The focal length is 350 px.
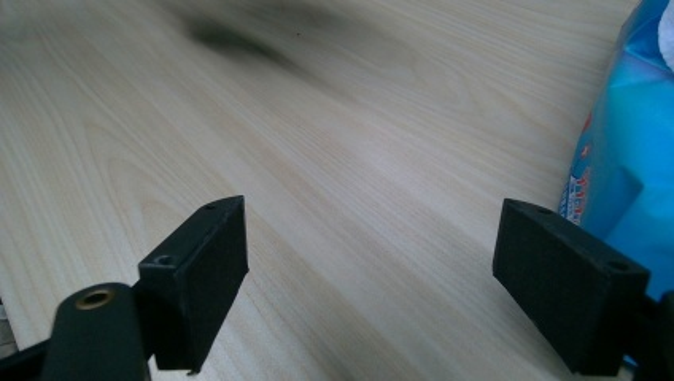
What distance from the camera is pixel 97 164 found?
7.60 inches

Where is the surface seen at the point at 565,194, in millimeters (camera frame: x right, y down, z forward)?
(97, 2, 146)

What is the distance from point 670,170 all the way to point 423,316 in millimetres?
89

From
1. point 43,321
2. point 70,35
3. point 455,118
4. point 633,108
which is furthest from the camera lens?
point 70,35

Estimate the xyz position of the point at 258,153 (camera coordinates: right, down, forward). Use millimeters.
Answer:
(-43, -20, 189)

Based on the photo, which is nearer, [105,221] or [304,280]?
[304,280]

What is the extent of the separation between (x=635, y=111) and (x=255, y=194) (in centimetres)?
15.4

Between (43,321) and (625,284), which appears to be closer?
(625,284)

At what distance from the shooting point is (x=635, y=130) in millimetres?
107

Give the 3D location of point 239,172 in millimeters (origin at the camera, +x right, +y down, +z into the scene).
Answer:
(-51, -9, 182)

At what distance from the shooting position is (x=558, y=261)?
7.3 cm

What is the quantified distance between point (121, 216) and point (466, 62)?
0.719 feet

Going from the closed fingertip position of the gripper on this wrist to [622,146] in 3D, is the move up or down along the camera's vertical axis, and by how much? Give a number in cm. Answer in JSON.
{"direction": "up", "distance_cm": 2.0}

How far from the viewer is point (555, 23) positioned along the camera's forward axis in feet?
0.785

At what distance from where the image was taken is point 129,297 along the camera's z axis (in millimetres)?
60

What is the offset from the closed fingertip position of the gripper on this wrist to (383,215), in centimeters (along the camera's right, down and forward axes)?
(1.3, 0.5, 4.8)

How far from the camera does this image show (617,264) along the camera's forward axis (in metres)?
0.064

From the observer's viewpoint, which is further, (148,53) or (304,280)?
(148,53)

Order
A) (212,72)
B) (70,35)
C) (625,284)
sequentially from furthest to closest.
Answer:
(70,35) > (212,72) > (625,284)

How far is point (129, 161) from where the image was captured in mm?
193

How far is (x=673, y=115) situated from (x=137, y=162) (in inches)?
9.10

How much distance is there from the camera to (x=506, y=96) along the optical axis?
0.200 meters

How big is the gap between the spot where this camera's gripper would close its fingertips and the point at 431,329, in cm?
5.7

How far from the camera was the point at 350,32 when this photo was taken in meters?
0.250

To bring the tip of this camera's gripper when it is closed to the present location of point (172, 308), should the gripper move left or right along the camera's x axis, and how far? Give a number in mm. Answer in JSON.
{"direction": "left", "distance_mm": 39}

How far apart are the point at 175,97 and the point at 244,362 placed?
171 mm
